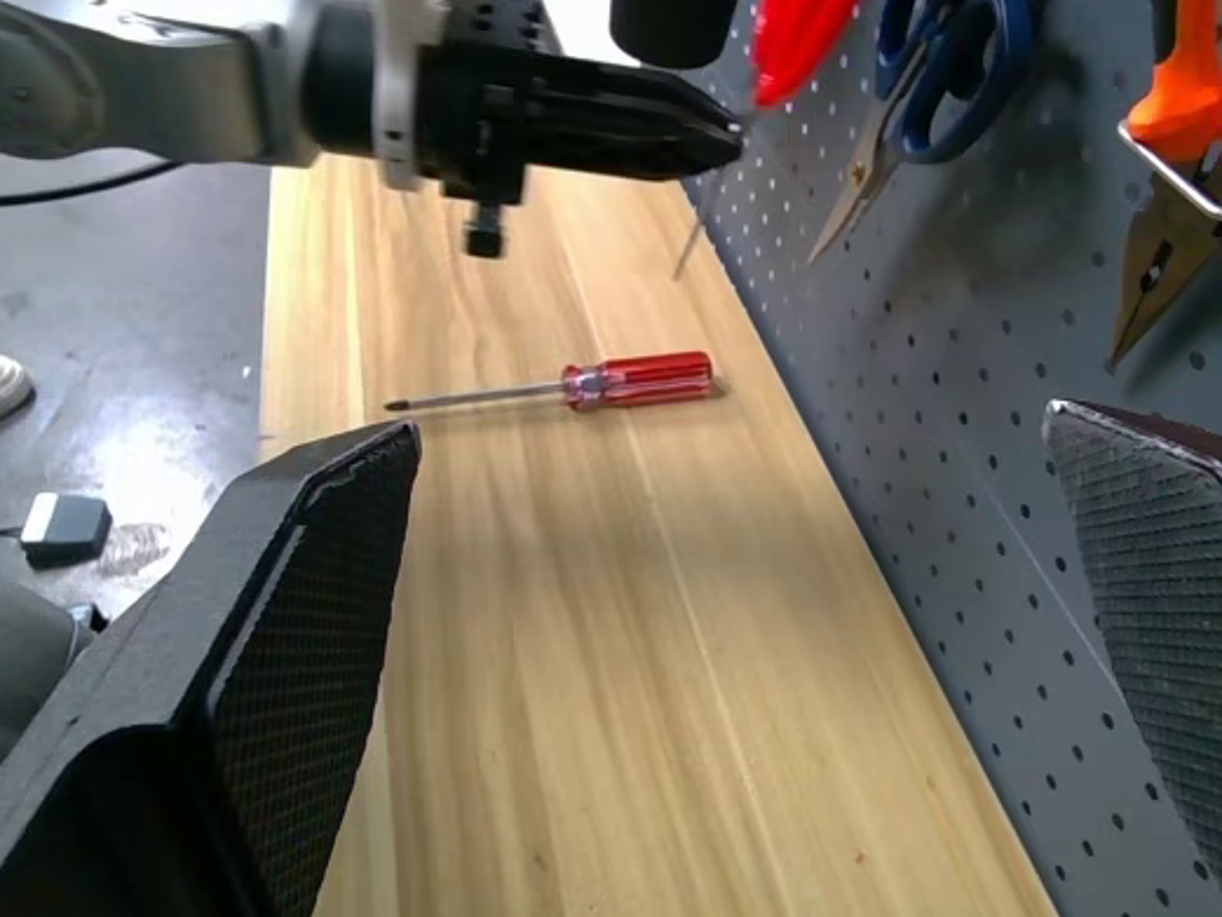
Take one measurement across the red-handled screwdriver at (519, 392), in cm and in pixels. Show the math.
Physical size ≈ 18.0 cm
Edges: (385, 406), (712, 373)
Size in the image = √((712 - 385)² + (406 - 373)²) = 329 px
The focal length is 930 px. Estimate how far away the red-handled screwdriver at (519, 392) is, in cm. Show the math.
Depth = focal length × physical size / size in the image = 930 × 18.0 / 329 = 50.9 cm
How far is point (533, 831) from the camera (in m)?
0.35
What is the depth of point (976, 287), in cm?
34.8
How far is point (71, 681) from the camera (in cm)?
6.1
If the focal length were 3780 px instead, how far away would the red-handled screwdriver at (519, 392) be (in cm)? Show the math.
Depth = focal length × physical size / size in the image = 3780 × 18.0 / 329 = 206.8 cm
